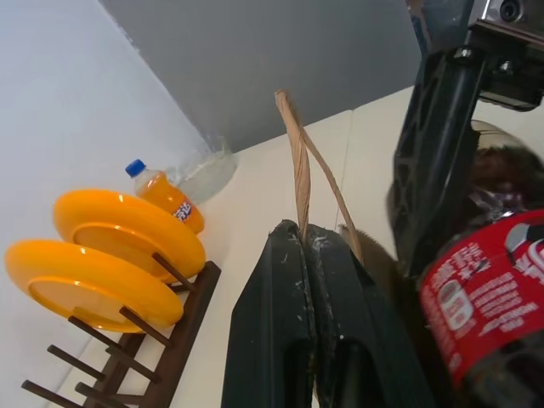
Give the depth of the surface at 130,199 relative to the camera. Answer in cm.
34.2 cm or so.
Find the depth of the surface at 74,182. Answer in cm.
54.3 cm from the camera.
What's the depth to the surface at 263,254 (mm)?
Roughly 78 mm from the viewpoint.
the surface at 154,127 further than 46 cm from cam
Yes
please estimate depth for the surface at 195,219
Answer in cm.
Roughly 54.9 cm from the viewpoint.
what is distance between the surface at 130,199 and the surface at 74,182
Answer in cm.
Around 27.1 cm.
